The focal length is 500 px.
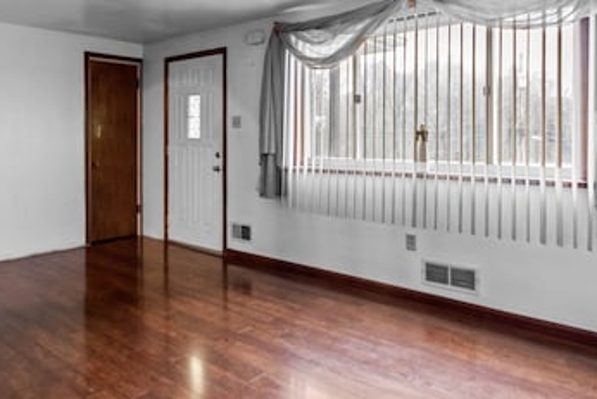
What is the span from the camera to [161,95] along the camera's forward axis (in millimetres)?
5628

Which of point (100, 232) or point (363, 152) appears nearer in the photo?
point (363, 152)

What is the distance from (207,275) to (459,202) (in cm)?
224

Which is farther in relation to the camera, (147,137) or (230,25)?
(147,137)

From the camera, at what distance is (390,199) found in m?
3.91

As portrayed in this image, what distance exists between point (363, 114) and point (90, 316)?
98.4 inches

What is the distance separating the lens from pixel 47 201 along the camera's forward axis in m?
5.10

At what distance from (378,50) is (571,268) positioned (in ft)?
6.38

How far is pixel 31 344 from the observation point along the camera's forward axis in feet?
9.75

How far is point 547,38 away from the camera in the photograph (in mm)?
3108

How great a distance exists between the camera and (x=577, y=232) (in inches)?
126

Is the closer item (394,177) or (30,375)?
(30,375)

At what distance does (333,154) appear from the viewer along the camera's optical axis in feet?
13.8

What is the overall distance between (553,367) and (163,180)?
13.8 ft

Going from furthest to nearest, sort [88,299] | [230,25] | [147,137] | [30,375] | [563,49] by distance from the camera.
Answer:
[147,137] → [230,25] → [88,299] → [563,49] → [30,375]

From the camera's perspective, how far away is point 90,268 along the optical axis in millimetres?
4604

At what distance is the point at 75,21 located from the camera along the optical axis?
455cm

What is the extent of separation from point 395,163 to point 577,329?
4.94ft

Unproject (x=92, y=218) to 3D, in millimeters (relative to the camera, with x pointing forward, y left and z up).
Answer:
(5516, 2343, -202)

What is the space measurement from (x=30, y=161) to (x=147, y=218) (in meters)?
1.55

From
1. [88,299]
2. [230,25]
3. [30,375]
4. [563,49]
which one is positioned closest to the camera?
[30,375]

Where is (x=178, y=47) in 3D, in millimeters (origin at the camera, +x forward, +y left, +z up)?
(5395, 1373, 1736)

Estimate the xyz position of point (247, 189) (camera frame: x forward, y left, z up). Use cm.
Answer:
(497, 52, 12)
